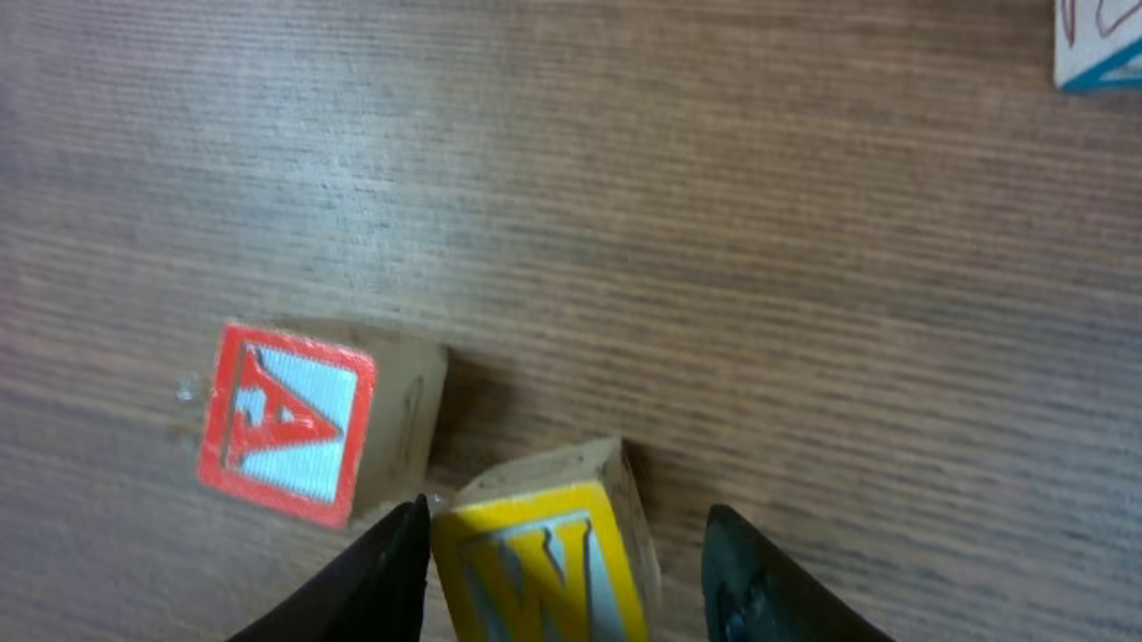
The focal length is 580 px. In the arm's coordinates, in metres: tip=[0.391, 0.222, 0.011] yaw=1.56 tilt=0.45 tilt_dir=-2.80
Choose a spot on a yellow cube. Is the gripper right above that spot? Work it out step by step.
Yellow cube: pixel (541, 534)
Spot straight below the gripper: (564, 531)
Offset right in the image: about -0.002 m
Offset up in the image: about 0.003 m
Image right, in the arm's axes = (cos(yaw), sin(yaw)) = (cos(1.56), sin(1.56)) = (0.011, 1.000)
Image up, in the arm's axes = (-sin(yaw), cos(yaw)) = (-1.000, 0.011)
Move = offset right * image right + offset up * image up = -0.002 * (0.011, 1.000) + 0.003 * (-1.000, 0.011) = (-0.003, -0.002) m
Goal = tip + move = (0.391, 0.222) + (-0.003, -0.002) = (0.388, 0.220) m
Distance to move = sqrt((-0.003)^2 + (-0.002)^2) = 0.004 m
Lined up (within 0.02 m)? 0.004 < 0.02, so yes
